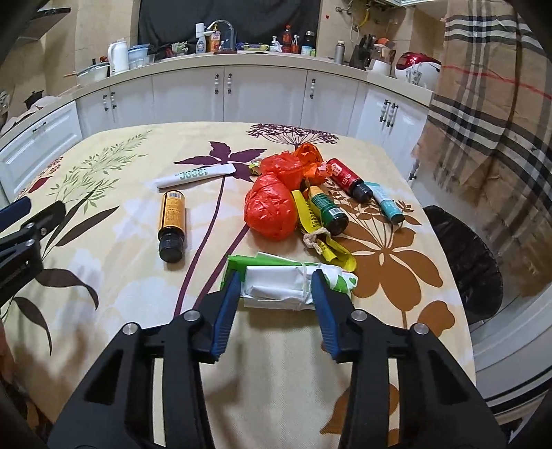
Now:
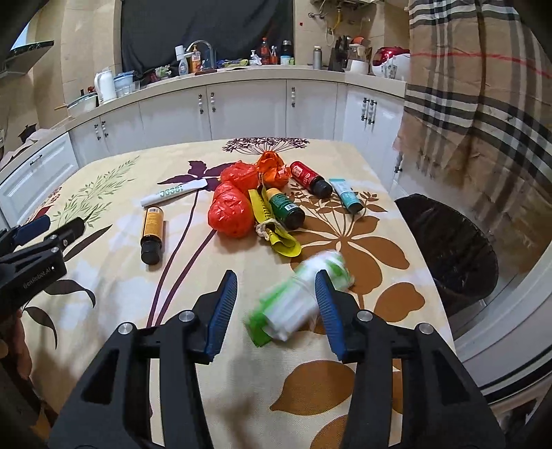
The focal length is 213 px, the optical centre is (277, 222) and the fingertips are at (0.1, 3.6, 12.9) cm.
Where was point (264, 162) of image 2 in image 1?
[304, 155]
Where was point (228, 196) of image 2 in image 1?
[273, 190]
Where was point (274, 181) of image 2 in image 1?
[313, 178]
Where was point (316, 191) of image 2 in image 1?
[356, 195]
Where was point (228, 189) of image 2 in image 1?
[272, 182]
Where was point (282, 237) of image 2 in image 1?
[335, 250]
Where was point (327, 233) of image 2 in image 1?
[370, 242]
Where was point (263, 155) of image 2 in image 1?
[300, 147]
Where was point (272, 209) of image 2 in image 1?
[317, 213]
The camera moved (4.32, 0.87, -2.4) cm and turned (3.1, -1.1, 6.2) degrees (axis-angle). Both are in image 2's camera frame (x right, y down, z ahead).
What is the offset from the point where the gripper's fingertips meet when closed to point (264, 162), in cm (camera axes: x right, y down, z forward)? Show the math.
Match in image 1: (304, 155)
Lens distortion: small
Without the rotation = (304, 155) rotated by (-3.1, 1.1, -6.2) degrees = (301, 165)
Parallax in x = 301 - 264 = 37 px
Pixels from centre = 301 - 277 = 24 px
Depth = (focal length × move right - pixels from centre × move ahead) / parallax = (213 × 4.32 - 24 × (-2.4)) / 37 = (920.16 - (-57.6)) / 37 = 977.76 / 37 = 26.4 cm
Right of the camera ≈ -1.7 cm
Down from the camera ≈ -7.7 cm
Offset = (right, down, depth) - fingertips = (-1.7, -7.7, 26.4) - (0.1, 3.6, 12.9) = (-1.8, -11.3, 13.5) cm
Is that point where the fingertips would close? no
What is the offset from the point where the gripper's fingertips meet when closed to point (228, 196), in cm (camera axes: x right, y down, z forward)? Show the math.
Match in image 1: (273, 190)
Lens distortion: small
Without the rotation = (273, 190) rotated by (-3.1, 1.1, -6.2) degrees = (274, 202)
Parallax in x = 274 - 228 = 46 px
Pixels from centre = 274 - 277 = -3 px
Depth = (focal length × move right - pixels from centre × move ahead) / parallax = (213 × 4.32 - (-3) × (-2.4)) / 46 = (920.16 - 7.2) / 46 = 912.96 / 46 = 19.8 cm
Right of the camera = (x - centre x) × depth / focal length = (228 - 277) × 19.8 / 213 = -4.6 cm
Down from the camera = (y - centre y) × depth / focal length = (196 - 222) × 19.8 / 213 = -2.4 cm
Offset = (right, down, depth) - fingertips = (-4.6, -2.4, 19.8) - (0.1, 3.6, 12.9) = (-4.7, -6.0, 6.9) cm
Is that point where the fingertips would close? no
